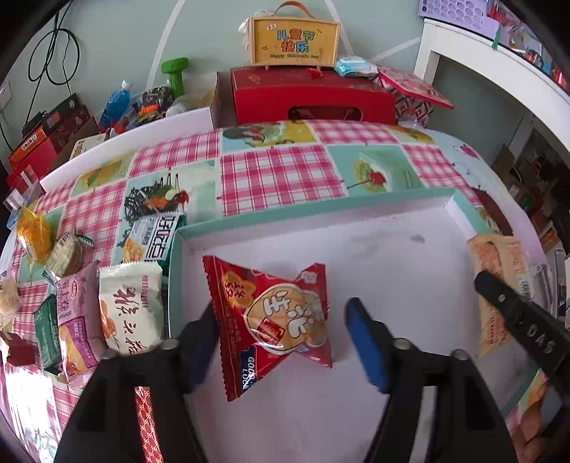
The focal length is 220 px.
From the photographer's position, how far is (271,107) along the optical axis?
327mm

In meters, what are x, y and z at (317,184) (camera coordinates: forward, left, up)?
(0.221, -0.034, 0.063)

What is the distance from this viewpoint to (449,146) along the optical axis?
11.58 inches

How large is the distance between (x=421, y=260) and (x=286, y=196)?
0.144 meters

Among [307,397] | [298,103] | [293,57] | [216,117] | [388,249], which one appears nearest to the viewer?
[307,397]

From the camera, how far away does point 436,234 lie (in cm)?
18.9

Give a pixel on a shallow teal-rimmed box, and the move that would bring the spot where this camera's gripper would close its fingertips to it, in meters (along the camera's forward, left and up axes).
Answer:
(314, 205), offset (0.040, -0.024, 0.066)

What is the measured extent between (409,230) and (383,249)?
4.2cm

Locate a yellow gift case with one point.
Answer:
[294,41]

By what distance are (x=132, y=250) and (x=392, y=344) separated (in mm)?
187

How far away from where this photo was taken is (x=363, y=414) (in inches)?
4.24

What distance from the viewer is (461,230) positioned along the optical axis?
19.3cm

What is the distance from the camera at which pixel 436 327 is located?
0.137 meters

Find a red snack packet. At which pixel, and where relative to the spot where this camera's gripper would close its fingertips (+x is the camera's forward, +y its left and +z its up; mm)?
[276, 322], offset (-45, 3, 3)

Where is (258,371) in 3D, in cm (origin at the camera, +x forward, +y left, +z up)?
(8.3, 1.1, -5.5)

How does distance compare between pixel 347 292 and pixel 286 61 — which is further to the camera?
pixel 286 61

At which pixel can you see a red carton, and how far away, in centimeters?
[306, 96], 32.7 centimeters

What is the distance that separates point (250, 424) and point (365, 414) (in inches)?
3.02

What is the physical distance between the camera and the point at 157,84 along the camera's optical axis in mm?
401

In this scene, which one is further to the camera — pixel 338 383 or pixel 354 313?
pixel 338 383

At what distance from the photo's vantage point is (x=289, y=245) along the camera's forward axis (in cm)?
18.0
